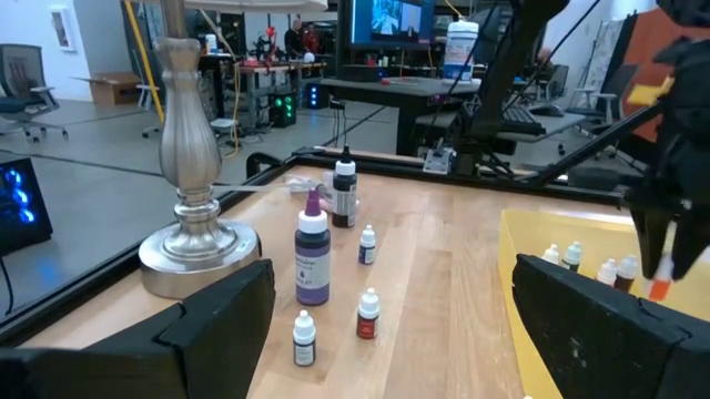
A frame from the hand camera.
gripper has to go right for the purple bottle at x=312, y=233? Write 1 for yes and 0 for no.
0
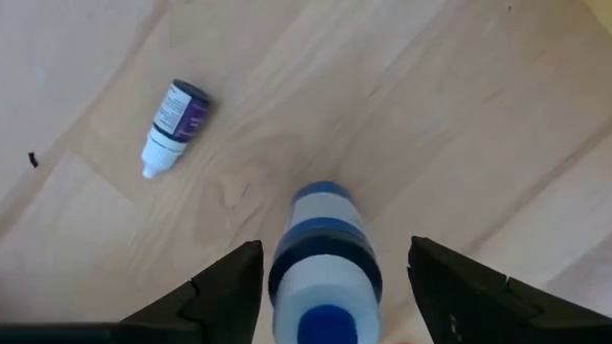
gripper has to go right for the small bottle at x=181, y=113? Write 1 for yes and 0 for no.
0
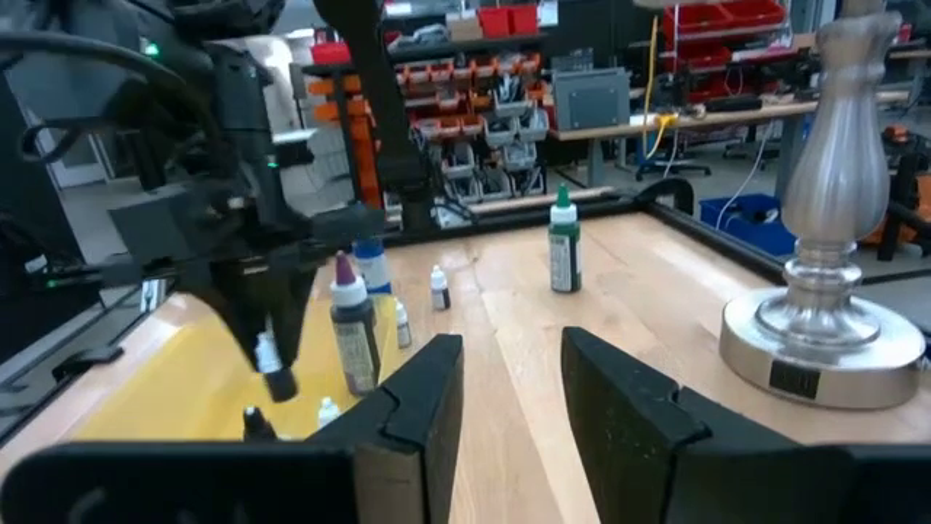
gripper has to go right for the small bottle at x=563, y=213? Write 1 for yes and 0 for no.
1
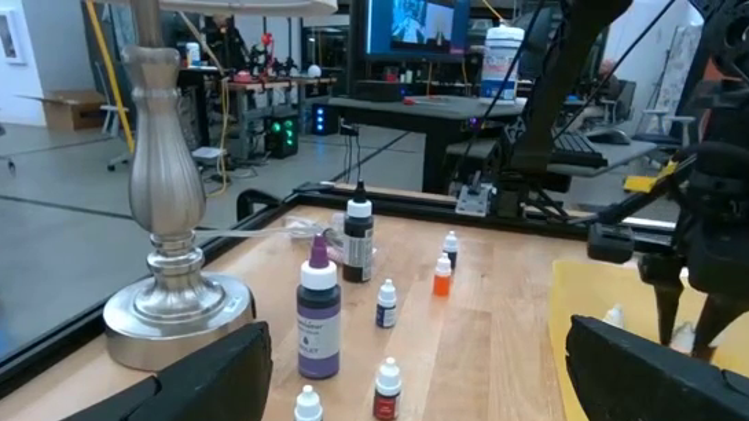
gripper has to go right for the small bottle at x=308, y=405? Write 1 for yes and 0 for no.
0
